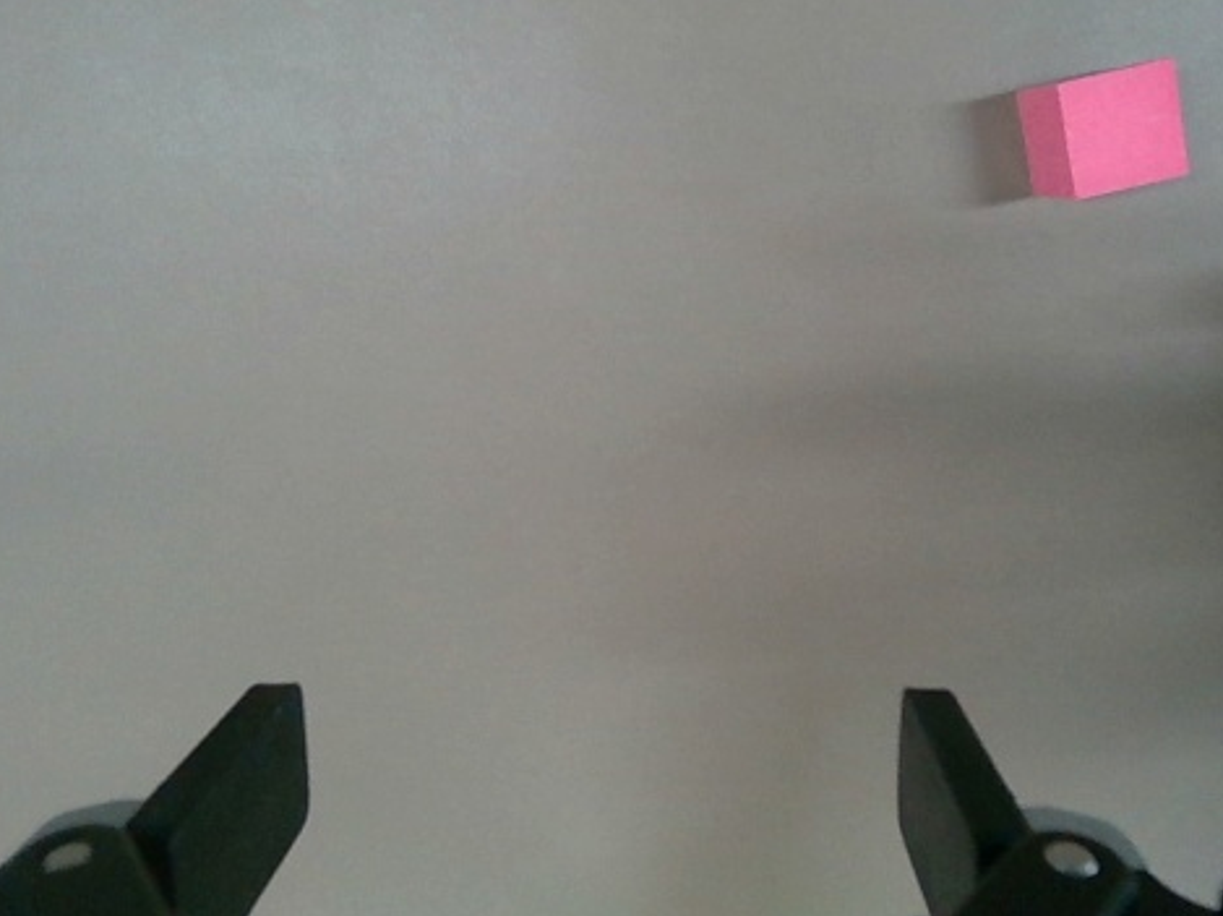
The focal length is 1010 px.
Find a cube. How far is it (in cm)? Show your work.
Pixel: (1101, 131)
Endpoints: (1092, 76), (1118, 191)
Apparent span = √((1118 − 1092)² + (191 − 76)²) = 118 px
Physical span ≈ 5.8 cm
Depth = focal length × physical span ÷ apparent span = 1010 × 5.8 ÷ 118 = 49.6 cm
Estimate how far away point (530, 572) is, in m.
0.613
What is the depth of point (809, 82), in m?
0.554
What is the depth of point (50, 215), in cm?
56.6
